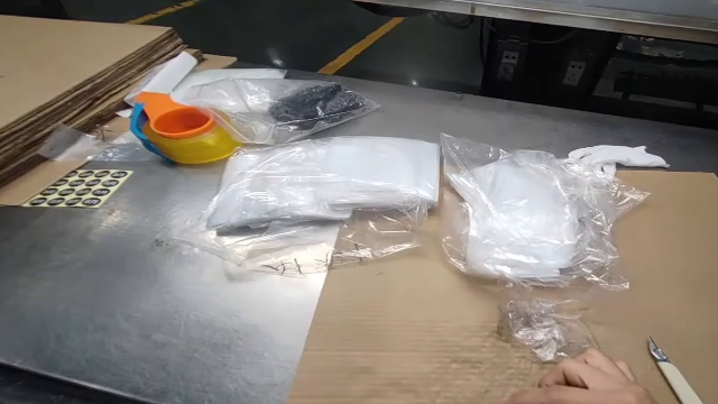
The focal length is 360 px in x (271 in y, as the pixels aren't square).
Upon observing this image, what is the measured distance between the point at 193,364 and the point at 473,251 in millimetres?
308

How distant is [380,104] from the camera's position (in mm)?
655

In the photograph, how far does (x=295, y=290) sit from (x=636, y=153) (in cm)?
54.5

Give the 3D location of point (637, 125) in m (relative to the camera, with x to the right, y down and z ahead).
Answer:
(0.486, -0.184, 0.552)

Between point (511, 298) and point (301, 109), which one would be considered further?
point (301, 109)

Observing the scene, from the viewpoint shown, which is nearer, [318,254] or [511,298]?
[511,298]

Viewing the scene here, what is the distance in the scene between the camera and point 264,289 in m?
0.42

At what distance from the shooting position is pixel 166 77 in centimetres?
69.9

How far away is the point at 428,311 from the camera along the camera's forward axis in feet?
1.14

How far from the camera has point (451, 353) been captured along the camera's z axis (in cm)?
31.4

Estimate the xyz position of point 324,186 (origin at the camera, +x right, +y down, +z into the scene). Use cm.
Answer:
(-3.7, -2.2, 46.2)

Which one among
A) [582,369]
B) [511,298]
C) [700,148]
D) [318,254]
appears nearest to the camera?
[582,369]

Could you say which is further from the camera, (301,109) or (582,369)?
(301,109)

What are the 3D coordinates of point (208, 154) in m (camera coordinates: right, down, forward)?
(-0.201, -0.084, 0.589)

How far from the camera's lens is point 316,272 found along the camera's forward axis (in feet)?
1.38

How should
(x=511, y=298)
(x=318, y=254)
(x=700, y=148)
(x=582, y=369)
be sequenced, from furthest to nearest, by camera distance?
(x=700, y=148) → (x=318, y=254) → (x=511, y=298) → (x=582, y=369)

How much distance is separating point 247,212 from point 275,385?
25.4 centimetres

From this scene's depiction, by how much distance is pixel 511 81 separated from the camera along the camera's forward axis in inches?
32.48

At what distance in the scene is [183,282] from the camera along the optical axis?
0.45m

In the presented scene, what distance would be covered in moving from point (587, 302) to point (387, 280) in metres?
0.22

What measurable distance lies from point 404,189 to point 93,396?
0.42m

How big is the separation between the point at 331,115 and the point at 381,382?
1.624 ft

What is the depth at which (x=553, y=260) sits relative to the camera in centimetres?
35.2
